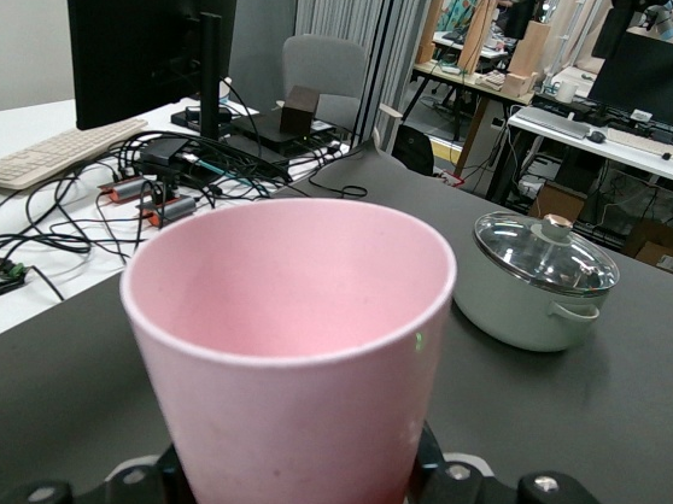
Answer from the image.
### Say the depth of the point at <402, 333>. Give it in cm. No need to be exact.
8 centimetres.

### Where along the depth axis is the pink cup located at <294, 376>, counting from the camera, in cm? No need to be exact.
7 centimetres.

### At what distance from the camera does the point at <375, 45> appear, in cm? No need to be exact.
127 centimetres.

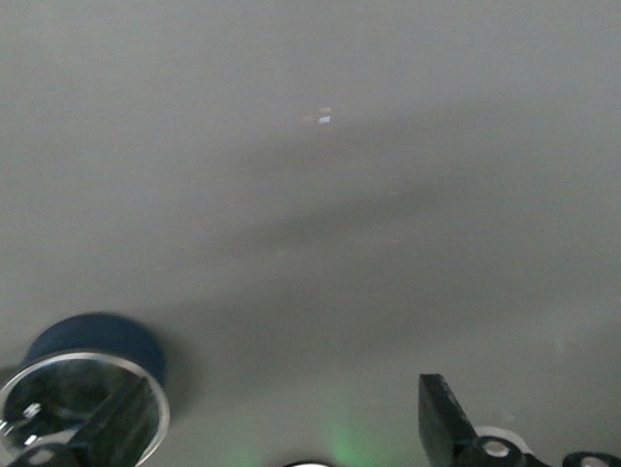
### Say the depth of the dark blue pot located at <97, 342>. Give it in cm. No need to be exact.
49 centimetres.

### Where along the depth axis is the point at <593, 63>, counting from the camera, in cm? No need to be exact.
56 centimetres.

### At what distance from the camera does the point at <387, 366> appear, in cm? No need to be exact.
66 centimetres.

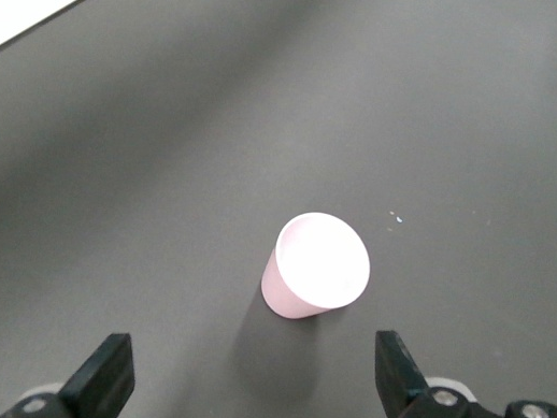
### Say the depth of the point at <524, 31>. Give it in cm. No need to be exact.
76 centimetres.

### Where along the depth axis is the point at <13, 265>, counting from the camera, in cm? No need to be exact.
32 centimetres.

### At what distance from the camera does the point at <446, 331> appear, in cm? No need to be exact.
41 centimetres.

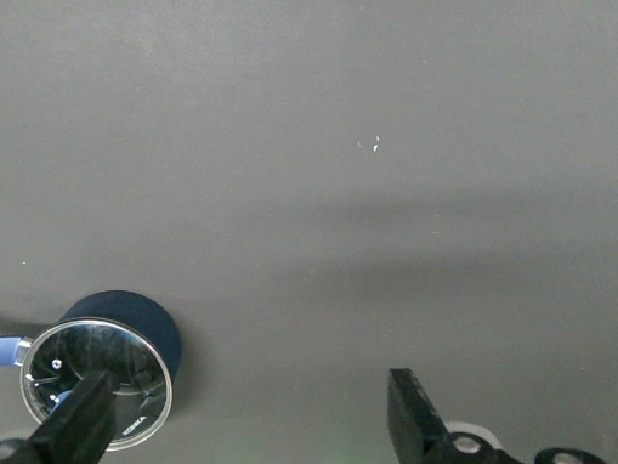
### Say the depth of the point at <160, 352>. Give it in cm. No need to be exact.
53 centimetres.

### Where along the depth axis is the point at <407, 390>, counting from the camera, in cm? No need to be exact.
14 centimetres.

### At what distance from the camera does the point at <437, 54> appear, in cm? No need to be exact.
51 centimetres.

